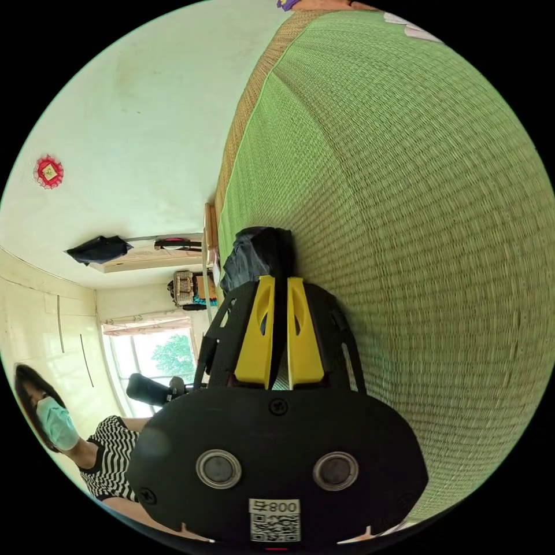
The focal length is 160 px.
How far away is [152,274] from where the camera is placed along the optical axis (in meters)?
2.21

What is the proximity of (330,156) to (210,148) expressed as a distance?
831mm

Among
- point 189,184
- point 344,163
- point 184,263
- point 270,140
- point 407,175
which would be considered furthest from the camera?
point 184,263

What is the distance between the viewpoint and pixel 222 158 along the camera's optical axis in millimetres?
675

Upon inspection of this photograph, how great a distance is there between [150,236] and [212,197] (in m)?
0.81

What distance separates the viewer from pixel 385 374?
0.10 metres

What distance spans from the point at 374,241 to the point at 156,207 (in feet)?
4.40

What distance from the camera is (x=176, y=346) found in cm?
291.4

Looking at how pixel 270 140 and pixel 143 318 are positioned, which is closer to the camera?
pixel 270 140

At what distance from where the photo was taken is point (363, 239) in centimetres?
10.9

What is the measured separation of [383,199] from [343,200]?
38 millimetres

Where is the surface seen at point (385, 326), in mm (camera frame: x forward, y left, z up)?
(99, -75, -31)

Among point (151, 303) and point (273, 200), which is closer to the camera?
point (273, 200)

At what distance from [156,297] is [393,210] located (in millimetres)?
3669

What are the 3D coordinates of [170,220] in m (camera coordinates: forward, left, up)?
(1.091, 0.902, 0.511)

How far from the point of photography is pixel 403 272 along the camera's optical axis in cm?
8.5

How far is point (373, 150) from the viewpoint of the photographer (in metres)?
0.08

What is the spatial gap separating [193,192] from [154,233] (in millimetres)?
702

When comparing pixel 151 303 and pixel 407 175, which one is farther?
pixel 151 303

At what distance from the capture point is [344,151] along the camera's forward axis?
10.3cm

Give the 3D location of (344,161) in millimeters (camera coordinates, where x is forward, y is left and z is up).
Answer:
(107, -53, 101)

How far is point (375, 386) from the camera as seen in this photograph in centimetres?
10.4

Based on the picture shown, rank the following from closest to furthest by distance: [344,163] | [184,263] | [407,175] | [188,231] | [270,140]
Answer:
[407,175] → [344,163] → [270,140] → [188,231] → [184,263]
